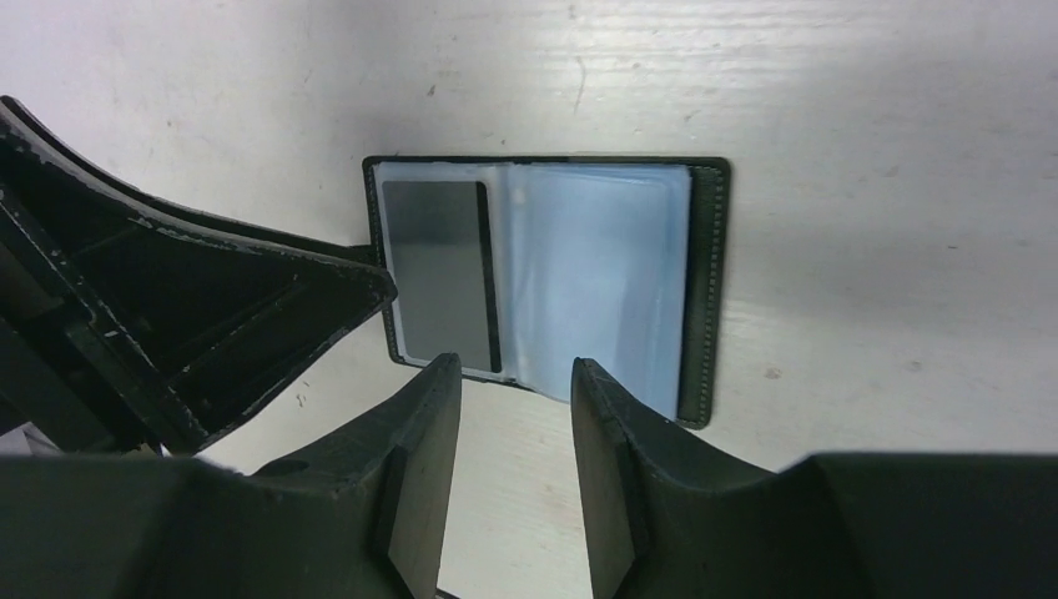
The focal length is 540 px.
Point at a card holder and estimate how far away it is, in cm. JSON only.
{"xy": [549, 255], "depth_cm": 21.5}
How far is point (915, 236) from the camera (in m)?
0.165
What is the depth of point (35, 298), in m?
0.131
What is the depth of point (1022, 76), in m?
0.143
